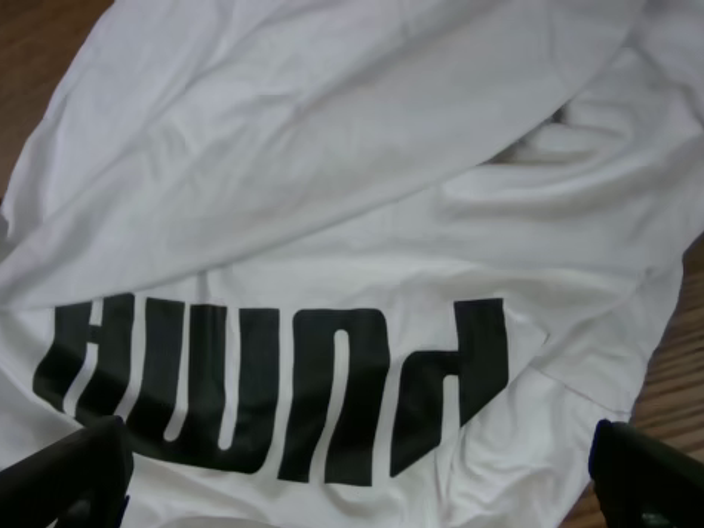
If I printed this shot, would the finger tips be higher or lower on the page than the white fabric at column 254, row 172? Lower.
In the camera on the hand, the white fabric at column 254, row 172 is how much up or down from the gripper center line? Up by 13 millimeters.
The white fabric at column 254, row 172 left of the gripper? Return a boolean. True
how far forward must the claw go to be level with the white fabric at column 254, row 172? 167 millimeters.
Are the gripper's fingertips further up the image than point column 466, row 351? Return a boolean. False.
